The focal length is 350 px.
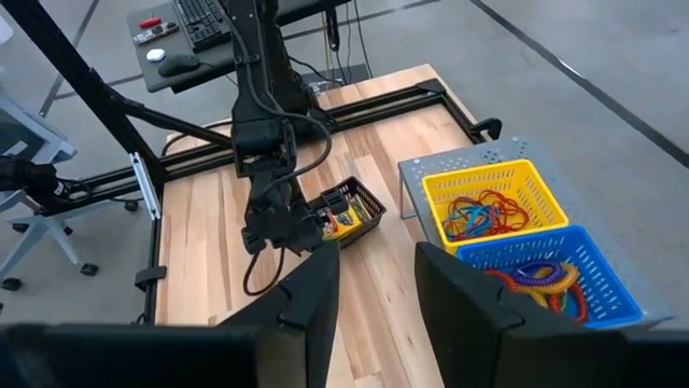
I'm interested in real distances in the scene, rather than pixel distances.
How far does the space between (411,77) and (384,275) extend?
0.607 metres

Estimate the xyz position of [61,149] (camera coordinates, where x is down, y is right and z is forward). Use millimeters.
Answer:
(-215, -1309, 1595)

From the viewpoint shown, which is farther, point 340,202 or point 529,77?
point 529,77

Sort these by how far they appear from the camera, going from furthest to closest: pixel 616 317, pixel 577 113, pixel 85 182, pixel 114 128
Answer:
pixel 577 113
pixel 85 182
pixel 114 128
pixel 616 317

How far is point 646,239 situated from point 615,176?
0.374 meters

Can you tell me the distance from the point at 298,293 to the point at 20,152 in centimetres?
197.3

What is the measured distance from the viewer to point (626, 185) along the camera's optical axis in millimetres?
1708

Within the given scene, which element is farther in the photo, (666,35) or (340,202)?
(666,35)

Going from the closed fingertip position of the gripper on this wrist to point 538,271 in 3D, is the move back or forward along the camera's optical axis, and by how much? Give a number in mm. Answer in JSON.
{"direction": "forward", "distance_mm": 318}

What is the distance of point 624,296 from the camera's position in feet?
1.162

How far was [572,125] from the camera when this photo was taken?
6.579 ft

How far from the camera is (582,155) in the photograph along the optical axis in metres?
1.859

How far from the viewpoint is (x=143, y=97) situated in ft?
8.499

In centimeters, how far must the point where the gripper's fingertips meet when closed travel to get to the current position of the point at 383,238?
57.8

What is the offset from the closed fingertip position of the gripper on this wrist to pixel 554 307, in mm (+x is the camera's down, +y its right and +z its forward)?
(107, 224, 283)

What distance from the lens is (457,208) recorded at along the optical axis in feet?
1.638

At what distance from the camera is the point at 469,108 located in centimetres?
221.4

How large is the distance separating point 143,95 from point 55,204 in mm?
2169

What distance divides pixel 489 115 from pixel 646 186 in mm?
866

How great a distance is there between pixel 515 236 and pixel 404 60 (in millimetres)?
2490

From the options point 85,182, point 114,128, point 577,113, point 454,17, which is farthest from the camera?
point 454,17

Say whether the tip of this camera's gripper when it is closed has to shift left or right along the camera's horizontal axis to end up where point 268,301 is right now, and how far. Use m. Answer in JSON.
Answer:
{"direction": "left", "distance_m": 0.026}

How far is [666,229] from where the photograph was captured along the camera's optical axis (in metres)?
1.542

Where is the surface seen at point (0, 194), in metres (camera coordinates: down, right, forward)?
(-0.006, -1.375, 1.382)

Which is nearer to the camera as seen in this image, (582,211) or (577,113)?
(582,211)

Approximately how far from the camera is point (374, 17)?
3138mm

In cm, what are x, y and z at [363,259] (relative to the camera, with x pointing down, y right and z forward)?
(11.8, 3.2, 65.8)
